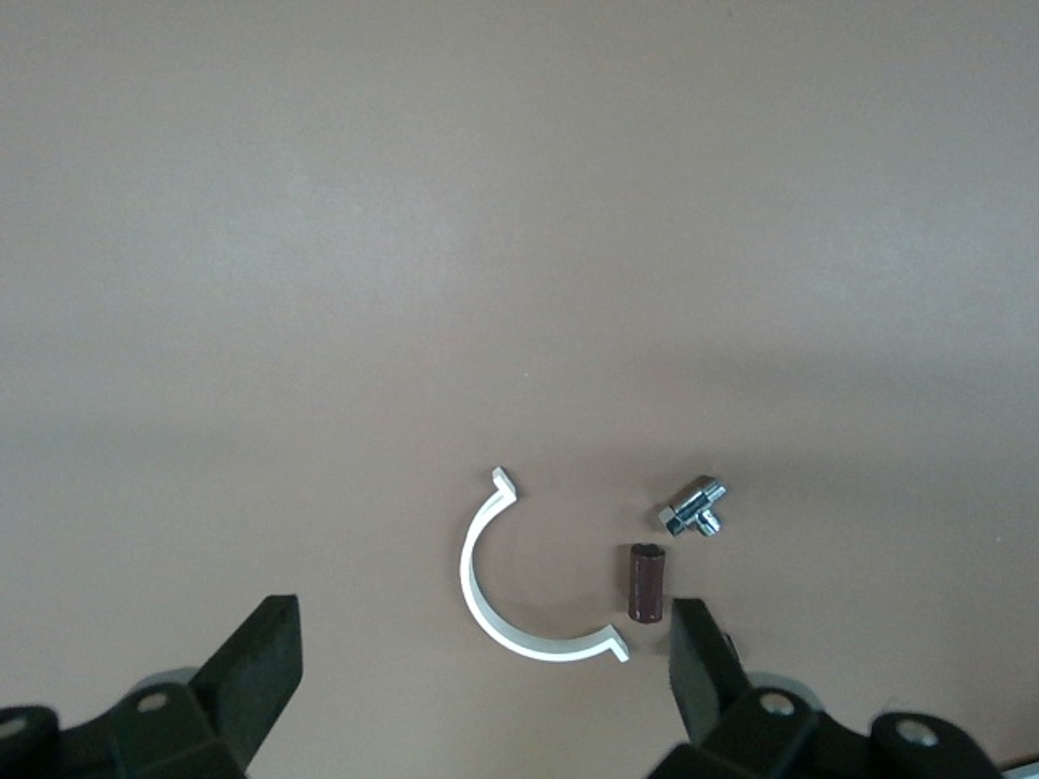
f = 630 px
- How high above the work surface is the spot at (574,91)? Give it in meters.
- Approx. 0.000 m
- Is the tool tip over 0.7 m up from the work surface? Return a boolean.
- False
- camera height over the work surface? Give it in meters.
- Approx. 0.524 m
